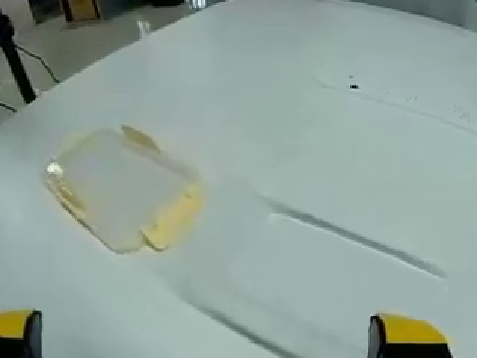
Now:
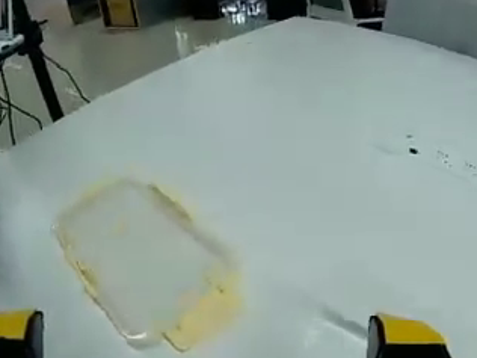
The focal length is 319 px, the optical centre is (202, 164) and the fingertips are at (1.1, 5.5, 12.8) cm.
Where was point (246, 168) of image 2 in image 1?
[208, 109]
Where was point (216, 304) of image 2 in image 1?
[186, 207]
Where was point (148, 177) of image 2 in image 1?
[124, 122]
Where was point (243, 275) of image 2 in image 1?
[207, 183]
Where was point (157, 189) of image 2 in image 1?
[132, 130]
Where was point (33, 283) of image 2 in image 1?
[28, 224]
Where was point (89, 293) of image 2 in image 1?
[77, 217]
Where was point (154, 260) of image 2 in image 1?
[132, 185]
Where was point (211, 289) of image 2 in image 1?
[180, 197]
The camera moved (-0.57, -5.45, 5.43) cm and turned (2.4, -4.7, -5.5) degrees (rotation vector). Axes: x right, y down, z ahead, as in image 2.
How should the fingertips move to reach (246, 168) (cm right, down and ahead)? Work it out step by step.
In image 1: (208, 109)
Lens distortion: small
With the camera's turn undone = (208, 109) rotated by (-2.4, 4.7, 5.5) degrees = (239, 124)
Disparity in y = 124 - 168 = -44 px
Pixels from centre = 124 - 164 = -40 px
Depth = (focal length * move down - pixels from centre * move ahead) / disparity = (319 * (-5.45) - (-40) * 5.43) / (-44) = (-1738.55 - (-217.2)) / (-44) = -1521.35 / (-44) = 34.6 cm
Right of the camera = (x - centre x) * depth / focal length = (246 - 202) * 34.6 / 319 = 4.8 cm
Down from the camera = (y - centre y) * depth / focal length = (168 - 164) * 34.6 / 319 = 0.4 cm
From the fingertips = (right, down, depth) - fingertips = (4.8, 0.4, 34.6) - (1.1, 5.5, 12.8) = (3.7, -5.1, 21.8) cm
Between the fingers? no
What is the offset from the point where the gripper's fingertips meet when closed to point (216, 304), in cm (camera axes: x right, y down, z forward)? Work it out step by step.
In image 1: (186, 207)
Lens distortion: too large to triangulate
Depth: about 22.1 cm
Right of the camera: about 1.1 cm
Down from the camera: about 10.4 cm
From the fingertips = (right, down, depth) - fingertips = (1.1, 10.4, 22.1) - (1.1, 5.5, 12.8) = (0.0, 4.9, 9.3) cm
Between the fingers? no
